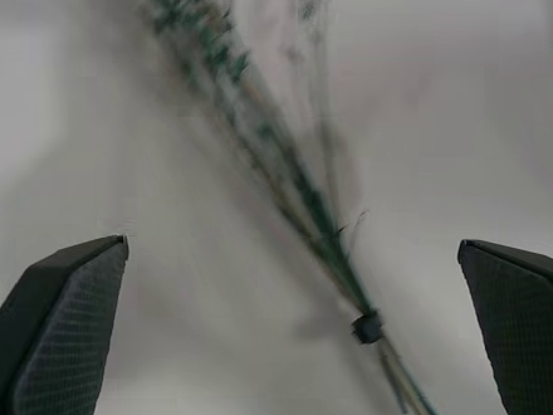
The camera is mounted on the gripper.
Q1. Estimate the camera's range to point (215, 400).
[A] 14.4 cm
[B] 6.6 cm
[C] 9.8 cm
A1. A

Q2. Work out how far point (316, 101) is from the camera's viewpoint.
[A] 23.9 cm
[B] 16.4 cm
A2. B

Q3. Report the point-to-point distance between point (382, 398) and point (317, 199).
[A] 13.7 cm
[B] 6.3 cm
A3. B

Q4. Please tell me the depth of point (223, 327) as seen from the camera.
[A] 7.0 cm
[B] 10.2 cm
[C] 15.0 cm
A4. C

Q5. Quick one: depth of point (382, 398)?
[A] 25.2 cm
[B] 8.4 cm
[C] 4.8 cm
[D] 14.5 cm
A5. D

